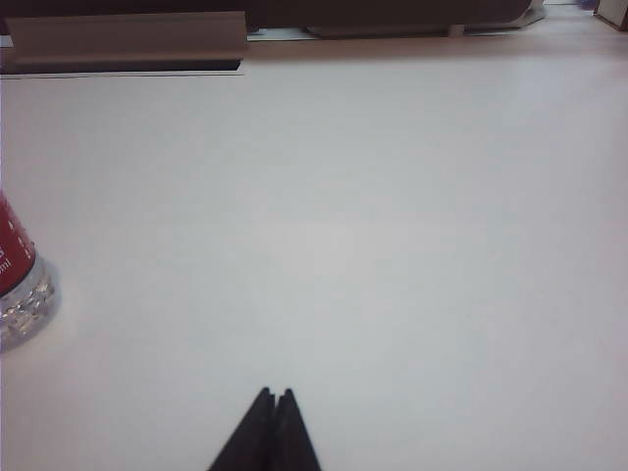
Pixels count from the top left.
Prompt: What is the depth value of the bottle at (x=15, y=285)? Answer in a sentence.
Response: Relative to the camera, the bottle at (x=15, y=285) sits at a depth of 9.8 inches.

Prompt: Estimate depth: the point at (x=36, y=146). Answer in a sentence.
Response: Measured from the camera, the point at (x=36, y=146) is 18.0 inches away.

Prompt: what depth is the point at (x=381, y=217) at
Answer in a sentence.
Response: The depth of the point at (x=381, y=217) is 13.3 inches.

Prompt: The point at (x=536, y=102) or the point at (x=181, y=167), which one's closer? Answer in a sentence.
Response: Between the point at (x=181, y=167) and the point at (x=536, y=102), the one closer to the camera is the point at (x=181, y=167).

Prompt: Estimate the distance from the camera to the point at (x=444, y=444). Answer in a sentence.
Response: The point at (x=444, y=444) is at a depth of 8.0 inches.

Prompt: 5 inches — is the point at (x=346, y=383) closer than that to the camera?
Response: No.

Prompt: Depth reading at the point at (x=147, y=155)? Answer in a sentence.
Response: The distance between the lens and the point at (x=147, y=155) is 17.0 inches.

